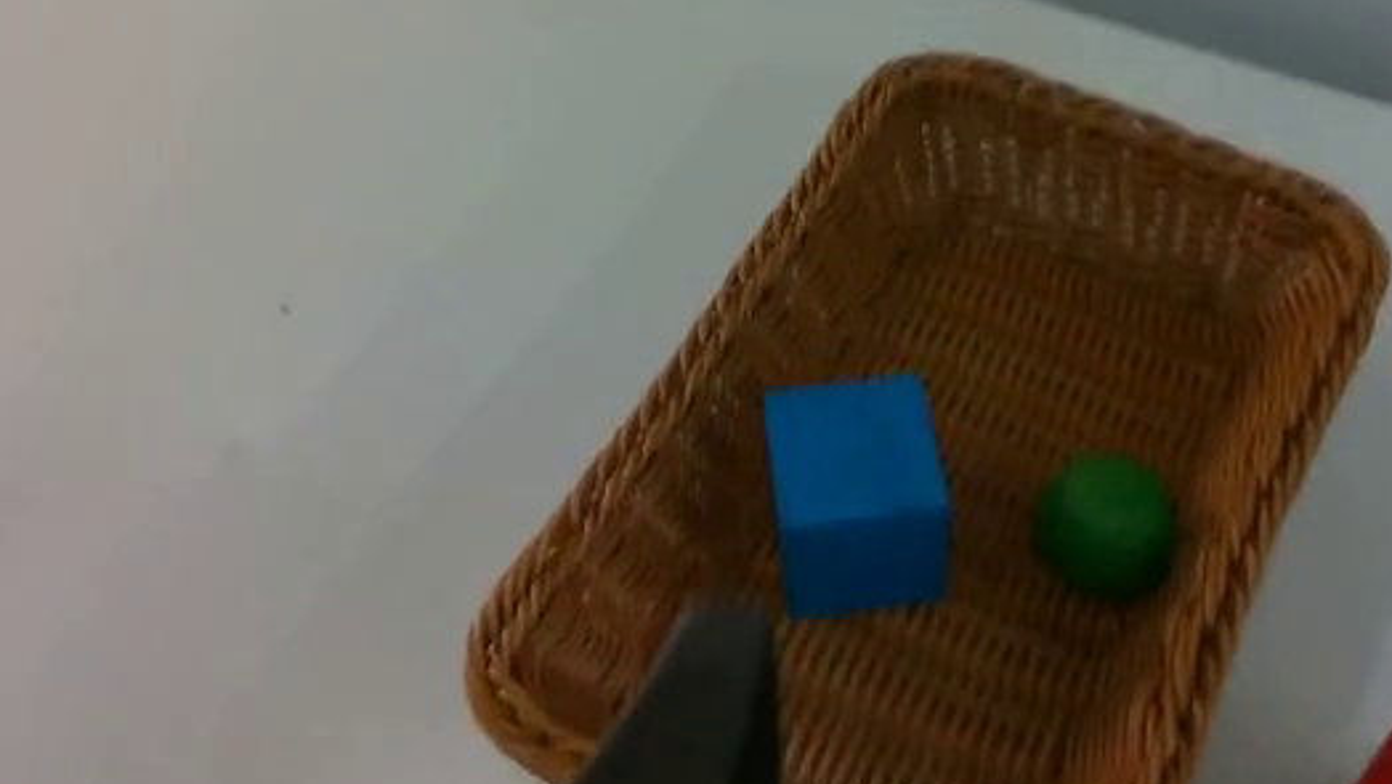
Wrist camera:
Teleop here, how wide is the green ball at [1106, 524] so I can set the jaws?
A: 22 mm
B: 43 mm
B

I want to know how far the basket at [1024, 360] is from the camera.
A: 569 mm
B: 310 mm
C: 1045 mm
A

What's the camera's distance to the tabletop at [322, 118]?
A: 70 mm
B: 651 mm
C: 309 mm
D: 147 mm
B

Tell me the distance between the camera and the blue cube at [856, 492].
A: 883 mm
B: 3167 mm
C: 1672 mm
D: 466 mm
D

